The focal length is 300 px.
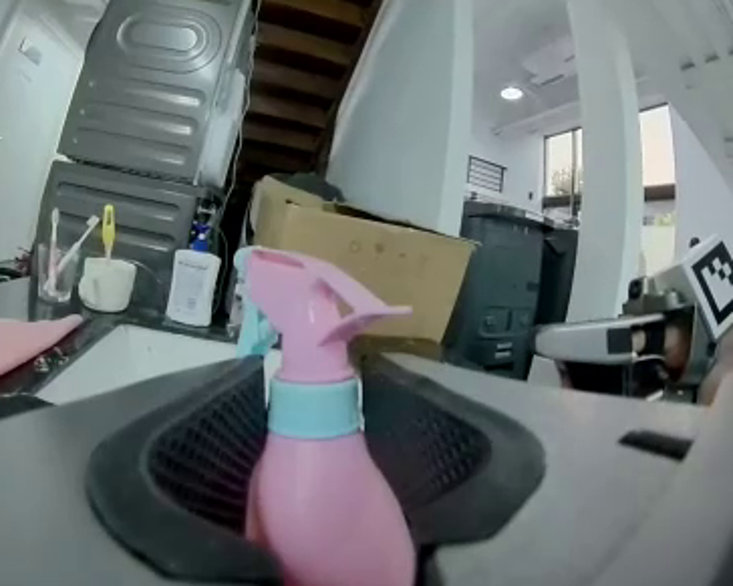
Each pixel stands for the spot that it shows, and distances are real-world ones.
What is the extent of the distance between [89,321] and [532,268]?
158.8 centimetres

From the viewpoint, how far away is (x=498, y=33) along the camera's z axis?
12.313ft

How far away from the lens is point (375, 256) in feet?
2.343

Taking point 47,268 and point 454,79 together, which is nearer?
point 47,268

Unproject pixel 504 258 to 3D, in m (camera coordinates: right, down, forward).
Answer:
(0.598, -0.129, 1.290)

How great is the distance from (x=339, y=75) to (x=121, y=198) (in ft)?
5.628

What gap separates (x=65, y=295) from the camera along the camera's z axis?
41.4 centimetres

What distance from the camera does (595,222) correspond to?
126.5 cm

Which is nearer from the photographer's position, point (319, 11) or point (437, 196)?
point (437, 196)

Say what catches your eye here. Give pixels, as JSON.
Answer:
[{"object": "pink bottle", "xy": [323, 508]}]

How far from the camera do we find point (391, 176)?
136.1cm

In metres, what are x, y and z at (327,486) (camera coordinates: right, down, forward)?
(-0.011, 0.066, 0.098)

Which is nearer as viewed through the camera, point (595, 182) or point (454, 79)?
point (454, 79)

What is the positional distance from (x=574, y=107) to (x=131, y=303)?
7.154 metres

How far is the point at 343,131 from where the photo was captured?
222.0cm

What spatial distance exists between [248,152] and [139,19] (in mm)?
1698

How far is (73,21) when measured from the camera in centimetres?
104.6

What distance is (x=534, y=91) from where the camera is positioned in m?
5.200
